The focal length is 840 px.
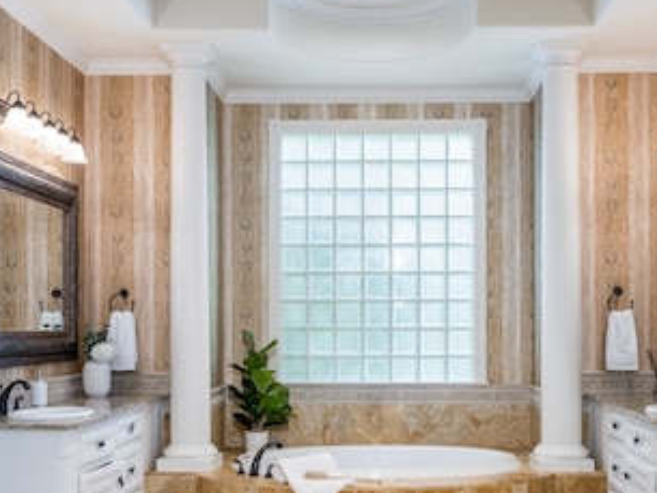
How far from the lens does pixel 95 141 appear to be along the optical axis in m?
5.05

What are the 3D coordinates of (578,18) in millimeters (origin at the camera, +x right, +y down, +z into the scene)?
(1272, -1149, 4355)

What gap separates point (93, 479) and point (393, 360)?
7.67 ft

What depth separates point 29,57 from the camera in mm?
4346

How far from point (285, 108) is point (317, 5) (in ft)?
3.04

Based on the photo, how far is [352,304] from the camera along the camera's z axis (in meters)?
5.52

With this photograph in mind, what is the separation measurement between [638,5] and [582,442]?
237cm

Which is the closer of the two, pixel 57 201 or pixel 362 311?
pixel 57 201

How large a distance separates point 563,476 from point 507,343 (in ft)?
3.95

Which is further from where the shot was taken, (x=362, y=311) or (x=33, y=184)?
(x=362, y=311)

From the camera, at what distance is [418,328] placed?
5469 mm

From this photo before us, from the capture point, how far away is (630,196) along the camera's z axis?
4823 mm

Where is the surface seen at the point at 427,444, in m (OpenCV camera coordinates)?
(0.63, 1.26, 5.24)

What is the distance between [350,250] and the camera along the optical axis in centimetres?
555

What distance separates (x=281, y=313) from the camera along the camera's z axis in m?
5.50

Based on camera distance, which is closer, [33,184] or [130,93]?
[33,184]

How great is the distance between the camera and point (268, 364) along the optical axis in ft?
17.6

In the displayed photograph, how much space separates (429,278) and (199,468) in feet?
6.40

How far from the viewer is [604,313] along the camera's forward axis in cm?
479

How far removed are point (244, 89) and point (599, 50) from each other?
2.22 m

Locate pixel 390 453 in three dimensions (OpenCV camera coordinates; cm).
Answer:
(39, 128, 513)
